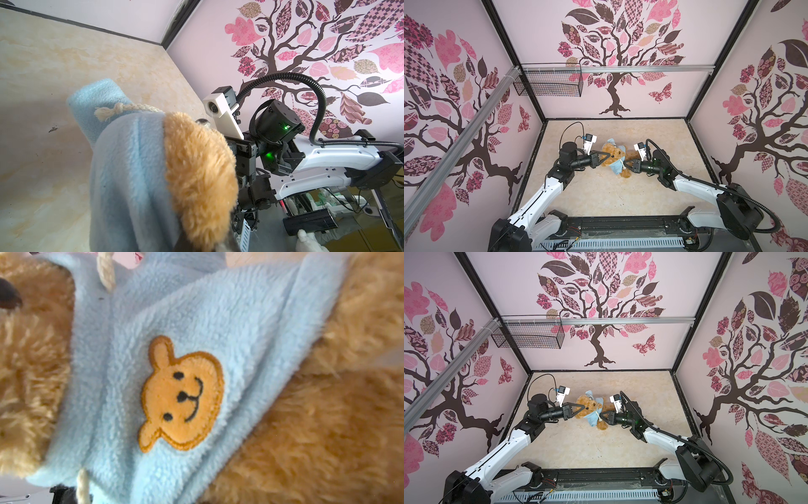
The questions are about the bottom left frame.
depth of the orange bear-face emblem seen at column 182, row 394 (inches)	3.0
measured depth of the surface at column 111, row 445 (inches)	3.1
sensor-to-surface at column 56, row 324 distance (inches)	3.0
depth reading for the cream drawstring seen at column 104, row 265 (inches)	3.6
